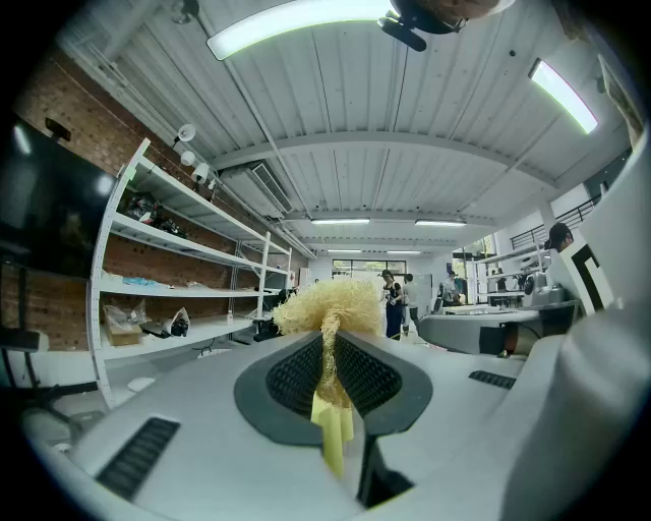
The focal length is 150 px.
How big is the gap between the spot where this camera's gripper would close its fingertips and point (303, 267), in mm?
6304

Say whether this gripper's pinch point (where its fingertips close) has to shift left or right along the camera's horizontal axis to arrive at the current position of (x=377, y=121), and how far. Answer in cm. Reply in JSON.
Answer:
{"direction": "right", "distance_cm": 56.9}

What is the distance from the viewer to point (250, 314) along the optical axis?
2.156 metres

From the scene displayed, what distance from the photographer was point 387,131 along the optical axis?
1423 millimetres

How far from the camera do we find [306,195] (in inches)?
115.69

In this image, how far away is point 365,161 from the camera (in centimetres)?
198.9

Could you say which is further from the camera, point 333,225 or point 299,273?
point 299,273

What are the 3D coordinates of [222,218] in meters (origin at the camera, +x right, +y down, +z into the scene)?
(-1.198, -0.416, 1.554)

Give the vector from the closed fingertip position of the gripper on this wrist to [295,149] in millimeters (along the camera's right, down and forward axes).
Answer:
(-368, -1293, 1474)

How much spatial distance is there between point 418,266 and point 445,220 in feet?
11.840

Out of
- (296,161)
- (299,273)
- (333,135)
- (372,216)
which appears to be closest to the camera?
(333,135)

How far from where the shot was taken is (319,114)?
132.5cm

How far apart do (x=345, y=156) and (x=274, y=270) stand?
216.5cm

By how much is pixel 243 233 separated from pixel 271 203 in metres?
0.829

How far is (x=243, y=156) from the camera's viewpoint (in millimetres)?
1651

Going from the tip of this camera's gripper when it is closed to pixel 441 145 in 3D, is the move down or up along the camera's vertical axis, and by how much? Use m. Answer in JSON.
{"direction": "up", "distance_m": 1.321}

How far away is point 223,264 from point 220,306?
0.687m

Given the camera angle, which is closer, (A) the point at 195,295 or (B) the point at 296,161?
(A) the point at 195,295

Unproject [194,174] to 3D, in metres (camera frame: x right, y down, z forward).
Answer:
(-1.272, -0.774, 1.115)

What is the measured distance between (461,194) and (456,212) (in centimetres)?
76.8

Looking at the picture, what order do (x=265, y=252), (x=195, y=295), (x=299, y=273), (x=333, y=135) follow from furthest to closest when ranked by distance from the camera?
(x=299, y=273) > (x=265, y=252) > (x=333, y=135) > (x=195, y=295)

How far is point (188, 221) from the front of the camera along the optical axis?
1.511m

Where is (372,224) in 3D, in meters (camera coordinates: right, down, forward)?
(1.296, -0.831, 4.120)

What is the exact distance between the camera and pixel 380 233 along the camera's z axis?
4.756 meters

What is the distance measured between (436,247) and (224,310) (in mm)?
6422

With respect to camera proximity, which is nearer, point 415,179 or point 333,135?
point 333,135

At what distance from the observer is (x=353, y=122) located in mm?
1400
